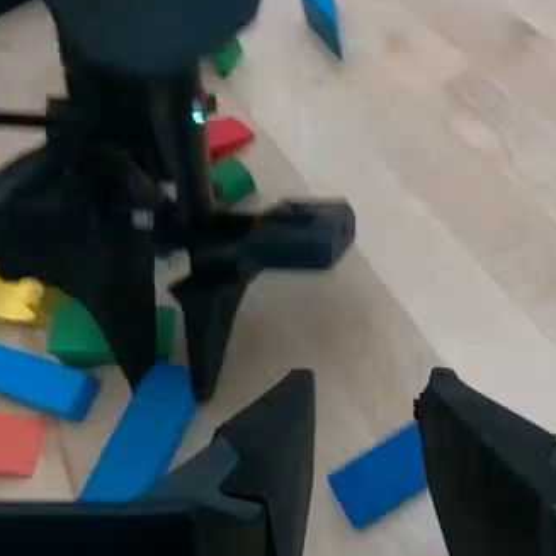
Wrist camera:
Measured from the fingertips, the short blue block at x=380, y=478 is 137 millimeters away.
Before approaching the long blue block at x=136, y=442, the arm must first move 100 millimeters left and 105 millimeters down.
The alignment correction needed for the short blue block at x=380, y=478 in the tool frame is 13 millimeters right and 99 millimeters down.
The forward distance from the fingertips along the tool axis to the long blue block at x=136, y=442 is 126 millimeters.
